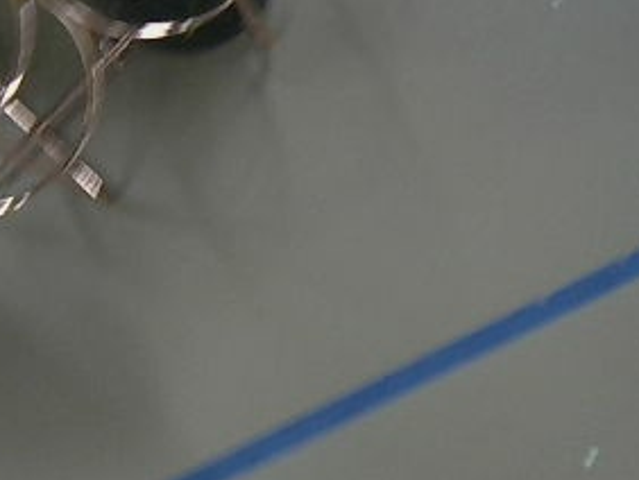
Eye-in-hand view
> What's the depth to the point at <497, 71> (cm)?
40 centimetres.
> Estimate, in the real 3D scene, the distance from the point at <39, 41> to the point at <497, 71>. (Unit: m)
0.18 metres.
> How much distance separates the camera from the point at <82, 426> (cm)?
40 centimetres.
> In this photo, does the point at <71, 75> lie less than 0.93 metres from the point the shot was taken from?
Yep.
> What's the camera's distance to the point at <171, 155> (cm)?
41 centimetres.
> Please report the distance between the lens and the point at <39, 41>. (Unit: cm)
42 centimetres.
